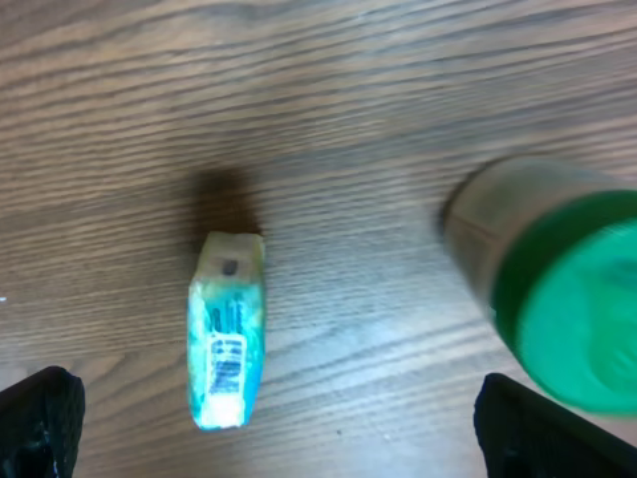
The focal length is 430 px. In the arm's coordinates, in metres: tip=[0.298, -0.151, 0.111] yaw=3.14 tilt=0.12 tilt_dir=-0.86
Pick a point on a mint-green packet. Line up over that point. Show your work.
Mint-green packet: pixel (227, 284)
Going straight down, the gripper lands at: (294, 222)
Offset right in the image ≈ -0.023 m
Offset up in the image ≈ -0.010 m
Image right, in the arm's axes = (cos(yaw), sin(yaw)) = (cos(3.14), sin(3.14)) = (-1.000, 0.002)
Image up, in the arm's axes = (-sin(yaw), cos(yaw)) = (-0.002, -1.000)
Move = offset right × image right + offset up × image up = -0.023 × (-1.000, 0.002) + (-0.010) × (-0.002, -1.000) = (0.023, 0.010) m
Goal = tip + move = (0.298, -0.151) + (0.023, 0.010) = (0.321, -0.141) m
Distance to move = √(0.023² + 0.010²) = 0.025 m
Lined up before moving (within 0.02 m)? 0.025 ≥ 0.02, so no
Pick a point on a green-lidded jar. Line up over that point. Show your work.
Green-lidded jar: pixel (572, 244)
Going straight down, the gripper lands at: (294, 222)
Offset right in the image ≈ 0.081 m
Offset up in the image ≈ 0.022 m, after correcting for the viewing angle (in raw pixels, the point is below the landing spot)
Image right, in the arm's axes = (cos(yaw), sin(yaw)) = (cos(3.14), sin(3.14)) = (-1.000, 0.002)
Image up, in the arm's axes = (-sin(yaw), cos(yaw)) = (-0.002, -1.000)
Move = offset right × image right + offset up × image up = 0.081 × (-1.000, 0.002) + 0.022 × (-0.002, -1.000) = (-0.081, -0.022) m
Goal = tip + move = (0.298, -0.151) + (-0.081, -0.022) = (0.217, -0.173) m
Distance to move = √((-0.081)² + (-0.022)²) = 0.084 m
Lined up before moving (within 0.02 m)? 0.084 ≥ 0.02, so no
